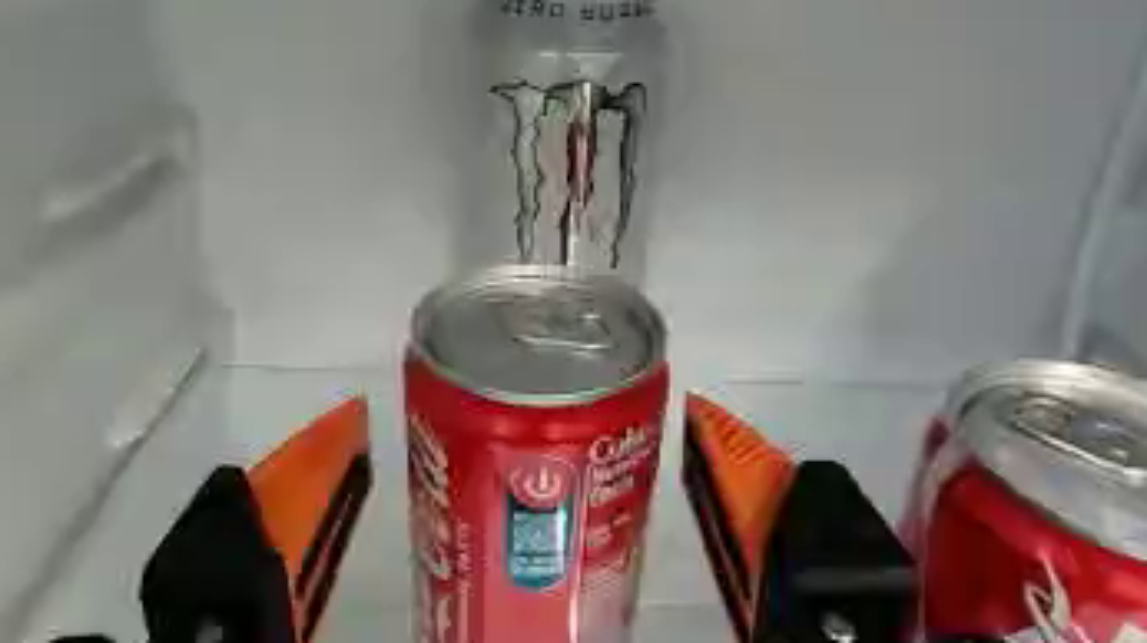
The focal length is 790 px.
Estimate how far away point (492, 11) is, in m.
0.241
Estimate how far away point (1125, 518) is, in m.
0.123
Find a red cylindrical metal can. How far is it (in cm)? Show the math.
Location: (535, 362)
Opposite edges: (412, 502), (648, 502)
Apparent size = 648 - 412 = 236 px
True size ≈ 4.9 cm
Distance from the camera = focal length · true size / apparent size = 790 · 4.9 / 236 = 16.4 cm
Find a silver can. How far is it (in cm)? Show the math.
Location: (565, 48)
Opposite edges: (480, 118), (652, 129)
Apparent size = √((652 - 480)² + (129 - 118)²) = 172 px
True size ≈ 5.4 cm
Distance from the camera = focal length · true size / apparent size = 790 · 5.4 / 172 = 24.8 cm
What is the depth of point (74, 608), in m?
0.240
